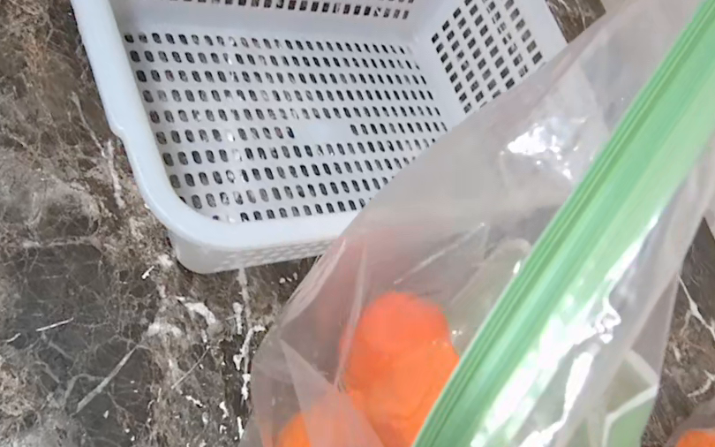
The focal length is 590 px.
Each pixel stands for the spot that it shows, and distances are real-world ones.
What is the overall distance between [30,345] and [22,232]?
6.4 cm

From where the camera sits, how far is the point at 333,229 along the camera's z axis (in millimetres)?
301

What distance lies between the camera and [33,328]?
0.318 m

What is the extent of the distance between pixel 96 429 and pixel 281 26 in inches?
12.99

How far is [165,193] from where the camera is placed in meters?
0.269

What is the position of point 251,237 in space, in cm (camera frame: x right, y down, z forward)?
(-4.9, 0.8, 27.9)

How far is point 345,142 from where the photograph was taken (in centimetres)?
48.1

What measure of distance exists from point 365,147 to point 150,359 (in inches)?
9.27

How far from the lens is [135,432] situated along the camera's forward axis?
310 millimetres

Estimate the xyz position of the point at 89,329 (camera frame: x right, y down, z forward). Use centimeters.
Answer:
(-15.0, 5.7, 32.9)

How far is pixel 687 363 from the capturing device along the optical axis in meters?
0.539

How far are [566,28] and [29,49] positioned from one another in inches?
22.48

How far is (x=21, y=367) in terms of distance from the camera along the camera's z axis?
30.5 centimetres

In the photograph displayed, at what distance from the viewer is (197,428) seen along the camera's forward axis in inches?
12.78

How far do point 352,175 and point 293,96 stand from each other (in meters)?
0.074

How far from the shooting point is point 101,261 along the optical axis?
0.352 meters

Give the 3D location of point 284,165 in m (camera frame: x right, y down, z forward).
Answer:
(-0.052, -0.035, 0.443)
